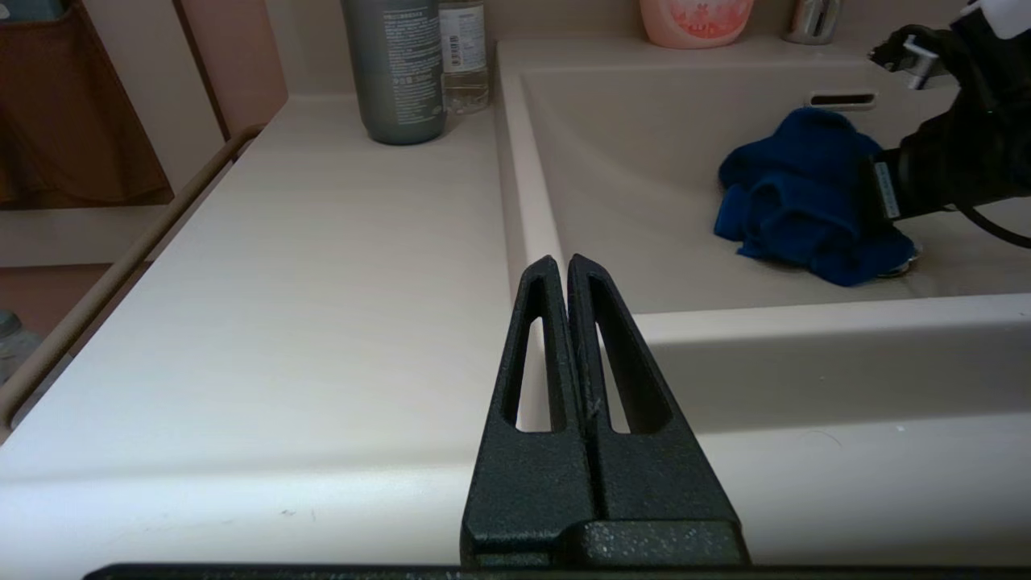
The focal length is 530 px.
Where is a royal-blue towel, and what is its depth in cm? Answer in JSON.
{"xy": [805, 197], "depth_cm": 38.7}
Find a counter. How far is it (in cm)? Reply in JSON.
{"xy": [282, 283], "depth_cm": 31.1}
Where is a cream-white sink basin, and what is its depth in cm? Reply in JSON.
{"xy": [644, 202], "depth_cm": 47.6}
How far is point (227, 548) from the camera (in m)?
0.186
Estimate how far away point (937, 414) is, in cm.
21.1
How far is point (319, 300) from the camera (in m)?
0.299
